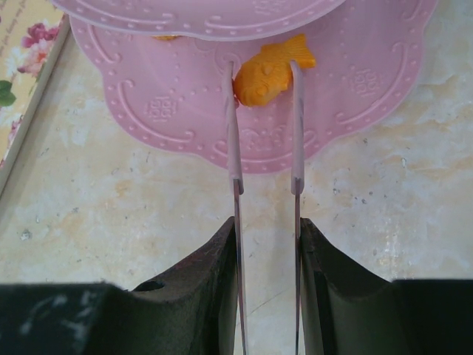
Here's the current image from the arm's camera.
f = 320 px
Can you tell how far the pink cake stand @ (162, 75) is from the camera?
9.5 inches
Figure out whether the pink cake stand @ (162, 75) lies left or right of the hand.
left
